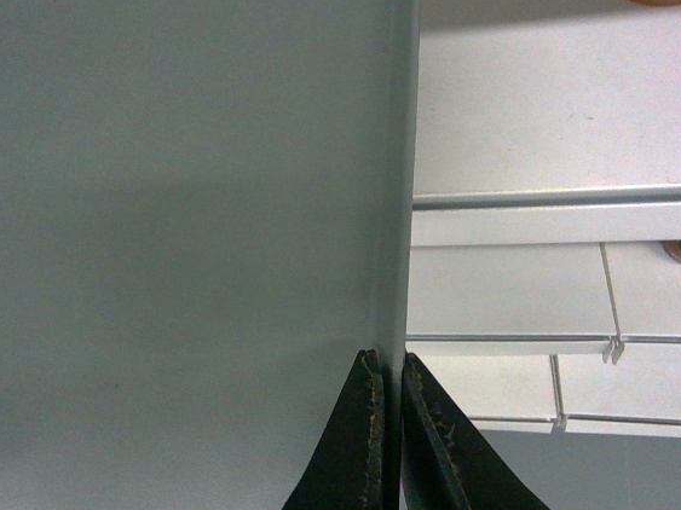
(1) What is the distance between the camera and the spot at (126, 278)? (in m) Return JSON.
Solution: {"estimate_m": 0.126}
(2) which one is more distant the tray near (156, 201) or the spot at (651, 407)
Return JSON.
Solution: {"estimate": "spot at (651, 407)"}
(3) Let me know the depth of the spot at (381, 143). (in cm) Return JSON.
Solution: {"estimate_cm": 12.8}
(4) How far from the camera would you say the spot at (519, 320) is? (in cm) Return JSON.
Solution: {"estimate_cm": 51.8}
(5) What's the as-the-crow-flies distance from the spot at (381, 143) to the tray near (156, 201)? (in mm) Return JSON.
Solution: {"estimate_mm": 63}
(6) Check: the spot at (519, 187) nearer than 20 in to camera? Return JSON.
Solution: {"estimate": true}
